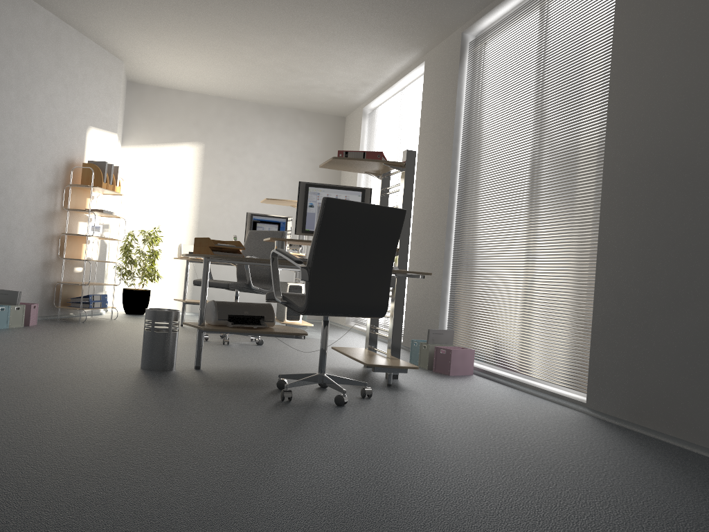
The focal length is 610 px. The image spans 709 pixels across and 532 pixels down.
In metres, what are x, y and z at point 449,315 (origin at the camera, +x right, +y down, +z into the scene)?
(0.83, 0.44, 5.42)

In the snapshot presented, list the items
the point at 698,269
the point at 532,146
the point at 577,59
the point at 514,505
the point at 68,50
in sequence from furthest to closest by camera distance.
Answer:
the point at 68,50 > the point at 532,146 > the point at 577,59 > the point at 698,269 > the point at 514,505

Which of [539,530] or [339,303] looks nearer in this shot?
[539,530]

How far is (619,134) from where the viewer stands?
3.45 meters

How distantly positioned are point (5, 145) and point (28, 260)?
111cm

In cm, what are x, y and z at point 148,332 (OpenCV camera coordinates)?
(-126, 40, 375)

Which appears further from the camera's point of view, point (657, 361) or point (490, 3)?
point (490, 3)

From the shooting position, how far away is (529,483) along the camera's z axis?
2115 mm

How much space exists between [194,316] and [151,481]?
21.0ft

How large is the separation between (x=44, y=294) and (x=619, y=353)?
5378 millimetres

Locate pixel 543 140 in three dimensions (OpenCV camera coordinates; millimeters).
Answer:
(1313, -870, 4274)

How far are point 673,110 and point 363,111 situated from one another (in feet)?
17.8

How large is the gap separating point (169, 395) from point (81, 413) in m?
0.53

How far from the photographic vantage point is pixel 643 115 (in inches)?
129

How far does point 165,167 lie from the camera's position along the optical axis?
818cm

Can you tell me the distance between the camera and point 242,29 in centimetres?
598

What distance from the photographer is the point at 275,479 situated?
1.95m

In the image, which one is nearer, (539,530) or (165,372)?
(539,530)

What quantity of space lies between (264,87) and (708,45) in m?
5.78

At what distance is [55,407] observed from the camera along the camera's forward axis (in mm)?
2639

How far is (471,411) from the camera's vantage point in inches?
130

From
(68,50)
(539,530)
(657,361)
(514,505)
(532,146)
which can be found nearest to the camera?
(539,530)

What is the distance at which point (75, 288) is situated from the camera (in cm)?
656
